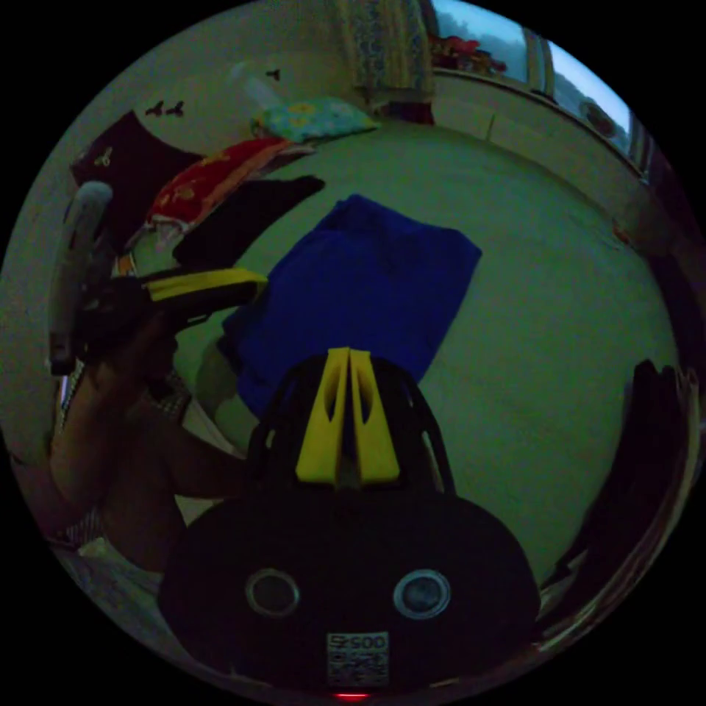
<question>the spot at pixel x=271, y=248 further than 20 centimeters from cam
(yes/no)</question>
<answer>yes</answer>
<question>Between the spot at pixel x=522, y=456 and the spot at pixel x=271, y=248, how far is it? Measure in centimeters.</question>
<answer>64.8 centimeters</answer>
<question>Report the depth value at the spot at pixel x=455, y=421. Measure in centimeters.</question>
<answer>25.7 centimeters</answer>
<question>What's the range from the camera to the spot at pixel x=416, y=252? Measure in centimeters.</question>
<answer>35.1 centimeters</answer>
